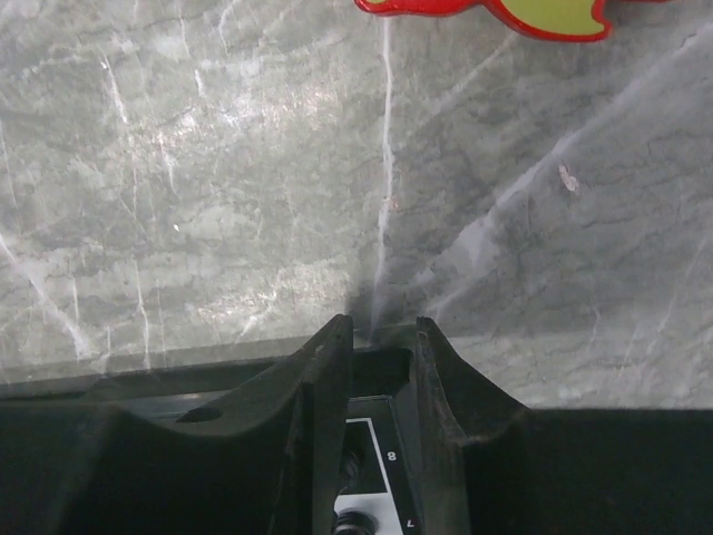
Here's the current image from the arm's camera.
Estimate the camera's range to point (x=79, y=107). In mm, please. 141 millimeters
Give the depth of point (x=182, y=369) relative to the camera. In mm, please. 175 millimeters
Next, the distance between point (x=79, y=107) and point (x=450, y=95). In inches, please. 4.1 inches
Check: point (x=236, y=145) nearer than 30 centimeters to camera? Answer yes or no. yes
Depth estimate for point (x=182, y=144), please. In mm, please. 140 millimeters
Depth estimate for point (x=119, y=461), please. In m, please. 0.036 meters
